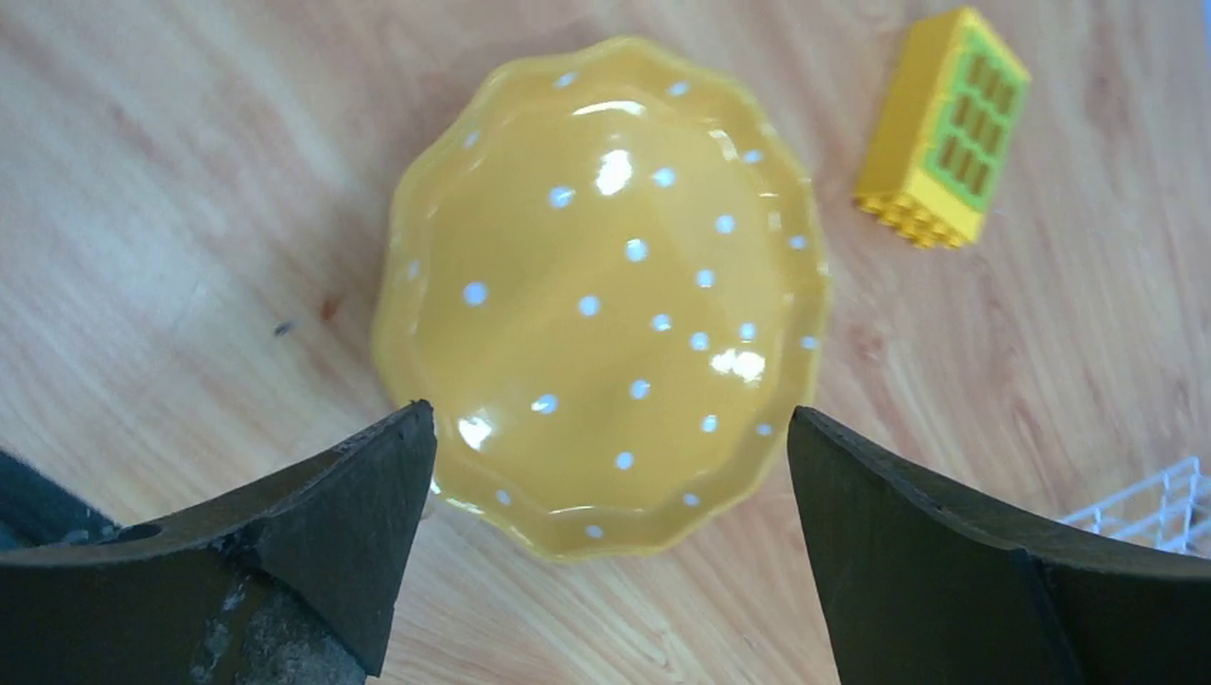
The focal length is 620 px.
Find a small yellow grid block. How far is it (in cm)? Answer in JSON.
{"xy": [951, 107], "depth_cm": 29.2}
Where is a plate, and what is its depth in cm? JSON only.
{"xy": [603, 303], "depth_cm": 24.1}
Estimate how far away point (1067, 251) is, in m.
0.423
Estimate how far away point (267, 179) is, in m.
0.191
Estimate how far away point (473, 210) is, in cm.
21.3
